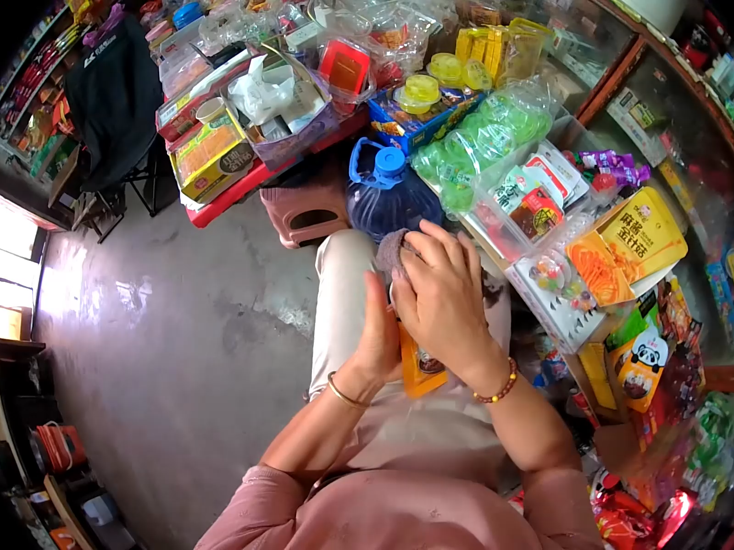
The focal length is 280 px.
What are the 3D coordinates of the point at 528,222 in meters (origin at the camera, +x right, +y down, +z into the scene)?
(0.284, -0.097, 0.434)

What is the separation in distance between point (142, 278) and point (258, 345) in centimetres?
78.2

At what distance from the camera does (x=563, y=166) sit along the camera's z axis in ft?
1.286

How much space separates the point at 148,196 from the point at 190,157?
1126 mm

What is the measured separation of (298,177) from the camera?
0.742 meters

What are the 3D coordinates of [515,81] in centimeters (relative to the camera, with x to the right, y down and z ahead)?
(29.9, -41.0, 42.6)

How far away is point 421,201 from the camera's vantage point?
0.595 meters

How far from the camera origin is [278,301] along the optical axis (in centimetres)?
100.0

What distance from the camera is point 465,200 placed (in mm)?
498

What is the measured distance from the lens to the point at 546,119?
1.251ft

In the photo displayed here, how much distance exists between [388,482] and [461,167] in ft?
1.620

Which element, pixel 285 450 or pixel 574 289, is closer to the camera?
pixel 285 450

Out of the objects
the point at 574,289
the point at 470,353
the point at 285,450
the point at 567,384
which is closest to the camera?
the point at 470,353

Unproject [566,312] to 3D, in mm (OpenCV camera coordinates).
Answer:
(348, 62, 402)

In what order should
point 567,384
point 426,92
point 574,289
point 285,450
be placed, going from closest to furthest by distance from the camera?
1. point 285,450
2. point 574,289
3. point 426,92
4. point 567,384

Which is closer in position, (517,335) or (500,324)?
(500,324)

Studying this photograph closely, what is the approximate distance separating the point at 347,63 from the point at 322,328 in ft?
1.778

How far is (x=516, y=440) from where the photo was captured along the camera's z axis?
0.792 feet

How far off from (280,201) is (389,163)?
15.31 inches

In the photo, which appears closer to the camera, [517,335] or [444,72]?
[444,72]

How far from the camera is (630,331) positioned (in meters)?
0.361

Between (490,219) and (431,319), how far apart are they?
31.1cm

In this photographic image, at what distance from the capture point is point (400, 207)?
0.579 meters
